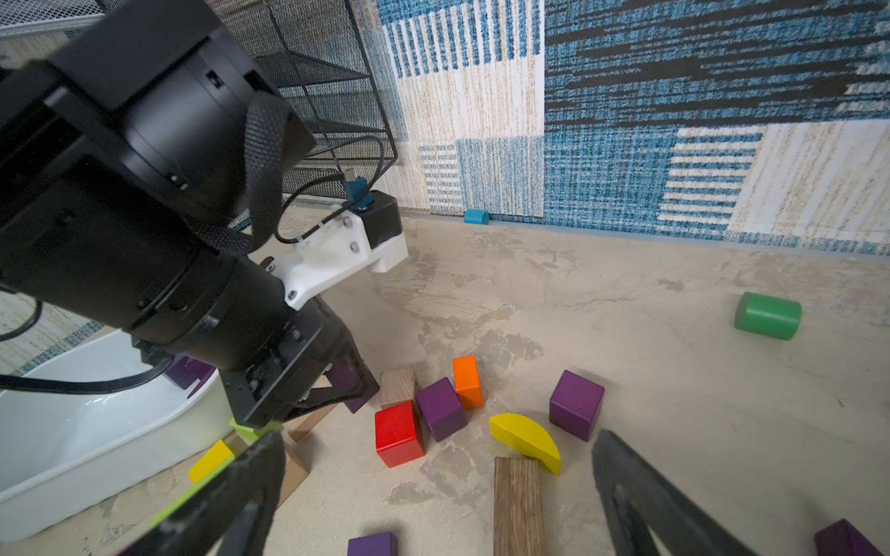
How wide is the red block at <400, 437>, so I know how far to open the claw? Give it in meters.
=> About 0.035 m.
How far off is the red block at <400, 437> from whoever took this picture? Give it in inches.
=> About 9.2 in.
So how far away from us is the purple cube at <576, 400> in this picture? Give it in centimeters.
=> About 22.3 cm.
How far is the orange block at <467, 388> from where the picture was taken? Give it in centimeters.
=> About 25.0 cm.
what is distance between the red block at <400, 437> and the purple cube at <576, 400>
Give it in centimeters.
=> About 13.1 cm.
